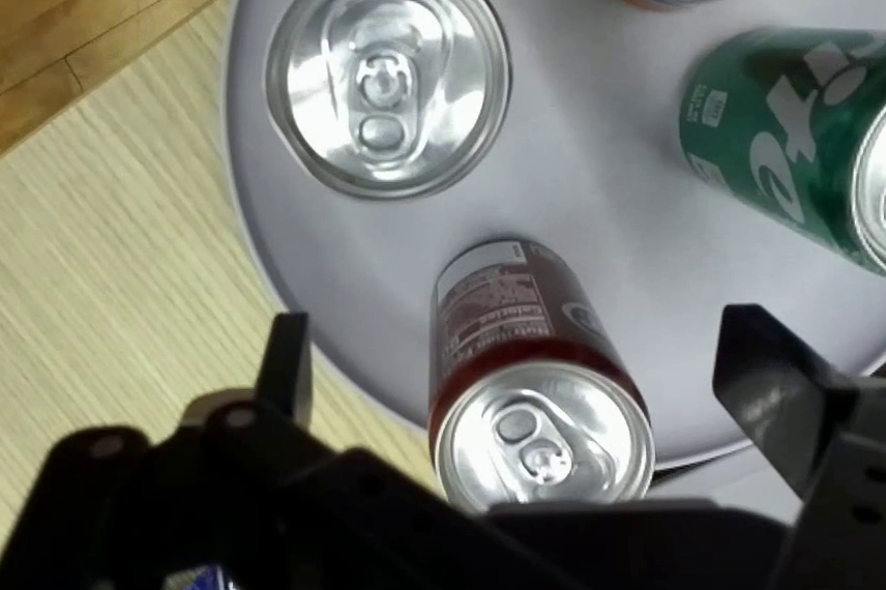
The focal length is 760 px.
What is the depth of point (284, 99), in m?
0.169
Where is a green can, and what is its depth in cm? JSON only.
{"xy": [855, 126], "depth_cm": 16.5}
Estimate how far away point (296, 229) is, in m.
0.279
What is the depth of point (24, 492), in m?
0.326
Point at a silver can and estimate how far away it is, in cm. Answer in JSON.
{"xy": [390, 72], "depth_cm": 16.5}
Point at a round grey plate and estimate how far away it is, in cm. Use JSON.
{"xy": [584, 183], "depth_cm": 27.3}
